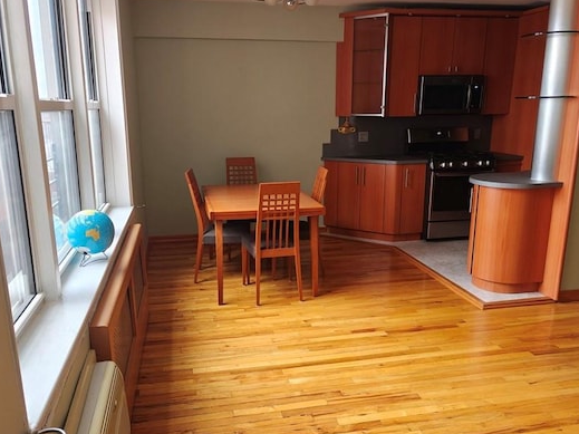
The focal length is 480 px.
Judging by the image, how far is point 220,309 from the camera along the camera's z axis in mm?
3463

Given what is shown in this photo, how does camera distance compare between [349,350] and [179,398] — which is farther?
[349,350]

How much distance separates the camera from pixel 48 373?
1.35 m

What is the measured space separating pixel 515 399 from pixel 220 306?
2006mm

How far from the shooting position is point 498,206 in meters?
3.54

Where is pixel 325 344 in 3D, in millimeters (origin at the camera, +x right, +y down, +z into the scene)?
(222, 794, 2971)

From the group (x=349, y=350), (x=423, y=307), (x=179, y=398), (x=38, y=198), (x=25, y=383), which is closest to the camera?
(x=25, y=383)

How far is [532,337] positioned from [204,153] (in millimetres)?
3546

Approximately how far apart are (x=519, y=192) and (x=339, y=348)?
174cm

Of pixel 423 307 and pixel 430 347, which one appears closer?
pixel 430 347

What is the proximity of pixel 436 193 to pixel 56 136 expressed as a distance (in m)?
3.73

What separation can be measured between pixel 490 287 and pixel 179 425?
259cm

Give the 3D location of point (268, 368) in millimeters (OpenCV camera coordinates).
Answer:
(-120, 857, 2683)

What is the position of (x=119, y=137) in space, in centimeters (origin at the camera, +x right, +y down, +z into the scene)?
(-130, -61, 367)

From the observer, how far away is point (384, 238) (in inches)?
203

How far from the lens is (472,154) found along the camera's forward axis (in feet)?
16.8

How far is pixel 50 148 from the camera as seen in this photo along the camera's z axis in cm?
238

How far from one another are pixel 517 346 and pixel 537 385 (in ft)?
1.44

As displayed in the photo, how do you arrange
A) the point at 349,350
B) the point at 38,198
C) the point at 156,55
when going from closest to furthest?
the point at 38,198 < the point at 349,350 < the point at 156,55

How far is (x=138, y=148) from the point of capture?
4761 millimetres

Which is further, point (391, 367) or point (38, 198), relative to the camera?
point (391, 367)

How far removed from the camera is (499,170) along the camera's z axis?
17.2 ft

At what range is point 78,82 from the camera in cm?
282
